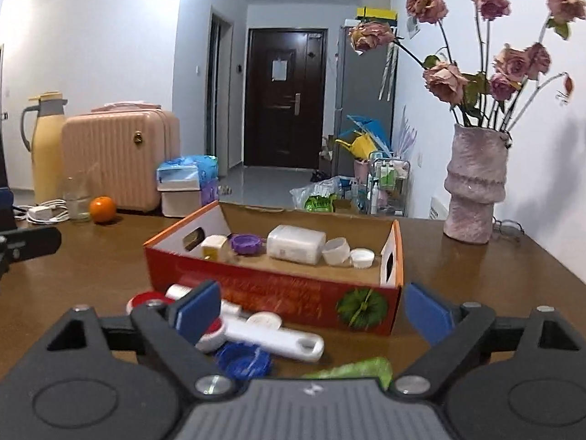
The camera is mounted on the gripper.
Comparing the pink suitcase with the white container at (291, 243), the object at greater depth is the pink suitcase.
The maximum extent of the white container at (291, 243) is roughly 0.091 m.
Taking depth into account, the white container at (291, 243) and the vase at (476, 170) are 0.384 m apart.
